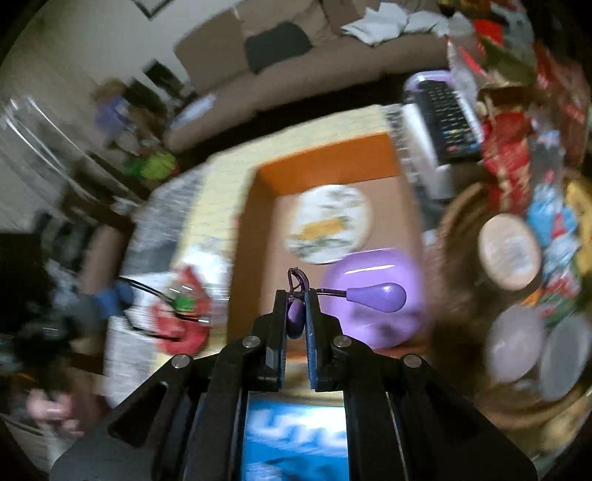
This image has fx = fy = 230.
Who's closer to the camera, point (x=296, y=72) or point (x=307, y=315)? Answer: point (x=307, y=315)
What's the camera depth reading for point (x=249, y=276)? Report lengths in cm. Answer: 34.4 cm
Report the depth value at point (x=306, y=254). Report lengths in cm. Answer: 36.8 cm
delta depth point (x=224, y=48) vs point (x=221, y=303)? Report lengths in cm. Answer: 64.6 cm
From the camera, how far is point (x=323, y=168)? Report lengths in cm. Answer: 37.7 cm
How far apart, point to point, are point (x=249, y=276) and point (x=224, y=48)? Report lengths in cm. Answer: 152.6 cm
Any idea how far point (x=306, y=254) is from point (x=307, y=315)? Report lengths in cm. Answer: 26.4 cm
